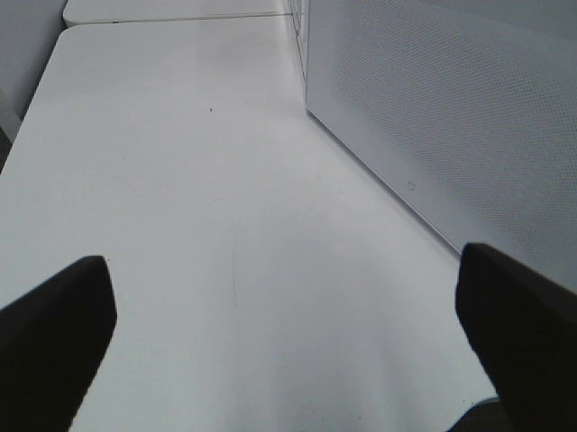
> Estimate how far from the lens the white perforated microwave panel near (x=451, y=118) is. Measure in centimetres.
Looks like 33.7 cm.
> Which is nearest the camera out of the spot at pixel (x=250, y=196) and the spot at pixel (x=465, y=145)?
That's the spot at pixel (x=465, y=145).
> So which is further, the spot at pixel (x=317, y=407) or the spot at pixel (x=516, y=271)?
Probably the spot at pixel (x=317, y=407).
